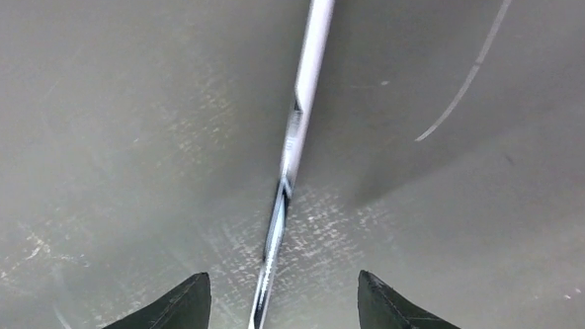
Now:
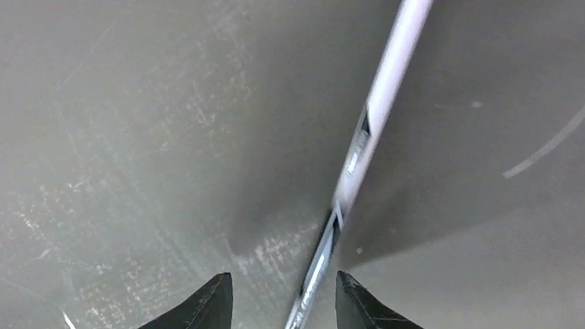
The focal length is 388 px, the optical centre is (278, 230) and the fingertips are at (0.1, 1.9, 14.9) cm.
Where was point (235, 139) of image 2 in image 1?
[195, 130]
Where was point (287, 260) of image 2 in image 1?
[251, 234]
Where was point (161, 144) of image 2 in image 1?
[133, 141]
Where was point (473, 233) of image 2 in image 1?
[402, 192]
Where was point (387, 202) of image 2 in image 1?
[328, 171]
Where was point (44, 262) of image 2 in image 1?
[36, 260]
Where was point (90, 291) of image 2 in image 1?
[79, 285]
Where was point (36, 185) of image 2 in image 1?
[25, 188]
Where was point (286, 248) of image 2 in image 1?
[248, 223]
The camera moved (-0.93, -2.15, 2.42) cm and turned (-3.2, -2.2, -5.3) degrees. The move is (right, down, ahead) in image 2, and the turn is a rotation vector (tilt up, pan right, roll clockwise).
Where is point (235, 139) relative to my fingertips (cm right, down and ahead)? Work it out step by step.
Match in image 1: (195, 130)
Lens distortion: small
Without the rotation = (195, 130) rotated by (3.2, 2.2, 5.3) degrees = (220, 101)
Disparity in y = 101 - 139 = -38 px
Pixels from centre = 101 - 230 = -129 px
Depth = (focal length * move down - pixels from centre * move ahead) / disparity = (388 * (-2.15) - (-129) * 2.42) / (-38) = (-834.2 - (-312.18)) / (-38) = -522.02 / (-38) = 13.7 cm
Right of the camera = (x - centre x) * depth / focal length = (235 - 278) * 13.7 / 388 = -1.5 cm
Down from the camera = (y - centre y) * depth / focal length = (139 - 230) * 13.7 / 388 = -3.2 cm
Offset = (right, down, depth) - fingertips = (-1.5, -3.2, 13.7) - (0.1, 1.9, 14.9) = (-1.6, -5.1, -1.2) cm
Between the fingers? no
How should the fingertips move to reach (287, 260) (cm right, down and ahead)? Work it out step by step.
Match in image 1: (251, 234)
Lens distortion: small
Without the rotation = (251, 234) rotated by (3.2, 2.2, 5.3) degrees = (267, 211)
Disparity in y = 211 - 260 = -49 px
Pixels from centre = 211 - 230 = -19 px
Depth = (focal length * move down - pixels from centre * move ahead) / disparity = (388 * (-2.15) - (-19) * 2.42) / (-49) = (-834.2 - (-45.98)) / (-49) = -788.22 / (-49) = 16.1 cm
Right of the camera = (x - centre x) * depth / focal length = (287 - 278) * 16.1 / 388 = 0.4 cm
Down from the camera = (y - centre y) * depth / focal length = (260 - 230) * 16.1 / 388 = 1.2 cm
Offset = (right, down, depth) - fingertips = (0.4, 1.2, 16.1) - (0.1, 1.9, 14.9) = (0.3, -0.7, 1.2) cm
Between the fingers? maybe
